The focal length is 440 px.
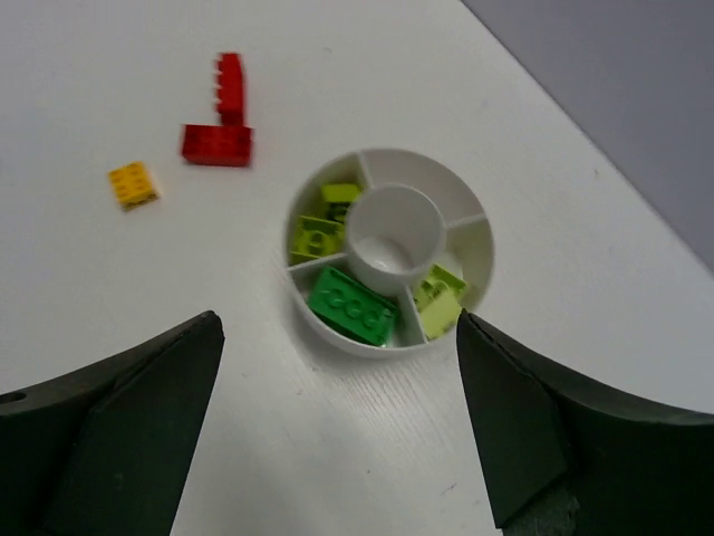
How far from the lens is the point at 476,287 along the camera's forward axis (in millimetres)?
308

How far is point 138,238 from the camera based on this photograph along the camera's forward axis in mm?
383

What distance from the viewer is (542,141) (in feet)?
1.467

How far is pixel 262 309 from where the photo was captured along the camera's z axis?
0.374 metres

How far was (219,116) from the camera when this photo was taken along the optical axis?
16.70 inches

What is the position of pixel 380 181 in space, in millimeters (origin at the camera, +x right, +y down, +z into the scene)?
(18, -70, 331)

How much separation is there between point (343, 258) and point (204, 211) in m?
0.168

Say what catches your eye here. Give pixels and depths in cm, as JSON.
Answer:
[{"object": "round white dish", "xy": [478, 240], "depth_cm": 31.7}, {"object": "dark green lego", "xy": [351, 303], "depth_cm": 30.8}]

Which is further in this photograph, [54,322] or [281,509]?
[54,322]

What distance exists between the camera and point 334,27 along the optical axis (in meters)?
0.467

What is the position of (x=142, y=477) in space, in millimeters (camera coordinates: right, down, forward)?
(-48, 45, 96)

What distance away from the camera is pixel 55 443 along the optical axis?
68 mm

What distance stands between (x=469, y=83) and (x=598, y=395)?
44.8cm

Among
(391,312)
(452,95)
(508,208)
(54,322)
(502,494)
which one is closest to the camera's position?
(502,494)

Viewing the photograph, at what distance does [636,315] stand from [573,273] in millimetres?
68

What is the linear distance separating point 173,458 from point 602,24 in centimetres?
46.2

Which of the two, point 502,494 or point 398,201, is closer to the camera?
point 502,494

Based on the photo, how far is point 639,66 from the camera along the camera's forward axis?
14.74 inches
